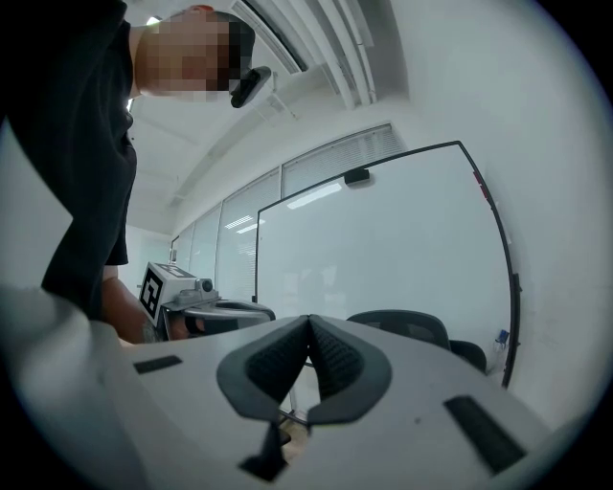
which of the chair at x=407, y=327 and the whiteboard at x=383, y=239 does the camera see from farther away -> It would be the whiteboard.
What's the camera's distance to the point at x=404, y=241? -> 47.6 cm from the camera.
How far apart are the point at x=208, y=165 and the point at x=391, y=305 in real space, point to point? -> About 361.0 cm apart.
